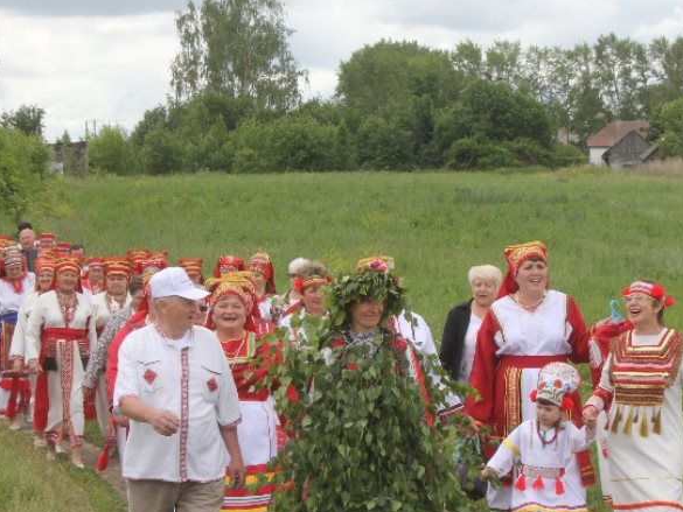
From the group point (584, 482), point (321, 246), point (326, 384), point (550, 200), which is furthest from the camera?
point (550, 200)

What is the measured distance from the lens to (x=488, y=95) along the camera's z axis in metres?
71.1

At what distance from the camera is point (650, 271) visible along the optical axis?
74.5 feet

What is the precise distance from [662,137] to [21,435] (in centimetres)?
6745

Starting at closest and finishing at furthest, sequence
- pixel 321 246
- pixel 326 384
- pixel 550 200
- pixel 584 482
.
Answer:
1. pixel 326 384
2. pixel 584 482
3. pixel 321 246
4. pixel 550 200

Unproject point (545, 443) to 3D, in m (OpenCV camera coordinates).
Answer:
(1.21, 1.11, 7.70)

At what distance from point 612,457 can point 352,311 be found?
6.92 feet

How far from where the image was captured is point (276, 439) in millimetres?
8141

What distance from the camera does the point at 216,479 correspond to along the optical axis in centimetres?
661

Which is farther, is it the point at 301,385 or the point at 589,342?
the point at 589,342

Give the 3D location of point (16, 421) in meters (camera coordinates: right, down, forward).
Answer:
(-3.55, 1.81, 14.04)

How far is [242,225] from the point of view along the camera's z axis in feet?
119

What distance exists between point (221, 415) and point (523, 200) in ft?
101

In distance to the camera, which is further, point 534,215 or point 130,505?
point 534,215

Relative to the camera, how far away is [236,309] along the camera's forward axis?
8033mm

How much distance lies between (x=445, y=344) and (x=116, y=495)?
10.6 feet

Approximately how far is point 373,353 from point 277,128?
67.1 meters

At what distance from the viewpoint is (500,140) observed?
7214cm

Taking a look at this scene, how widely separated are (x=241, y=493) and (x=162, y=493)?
1439 millimetres

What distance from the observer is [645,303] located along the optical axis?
7.73 metres

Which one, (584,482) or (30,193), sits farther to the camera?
(30,193)

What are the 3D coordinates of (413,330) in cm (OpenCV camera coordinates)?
(43, 44, 764)

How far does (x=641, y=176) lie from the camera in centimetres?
4999
